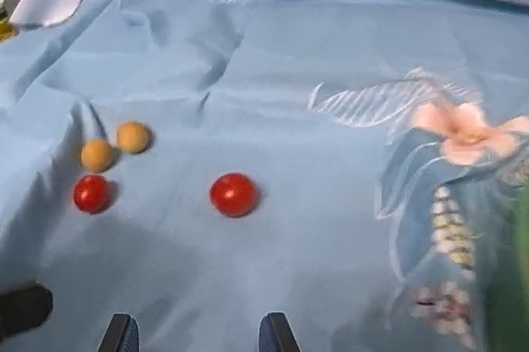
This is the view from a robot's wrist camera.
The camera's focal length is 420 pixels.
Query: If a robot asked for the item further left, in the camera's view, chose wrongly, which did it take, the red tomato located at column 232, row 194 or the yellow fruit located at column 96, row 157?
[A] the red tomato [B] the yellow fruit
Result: A
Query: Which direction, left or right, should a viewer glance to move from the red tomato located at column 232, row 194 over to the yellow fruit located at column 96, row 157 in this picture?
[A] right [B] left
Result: B
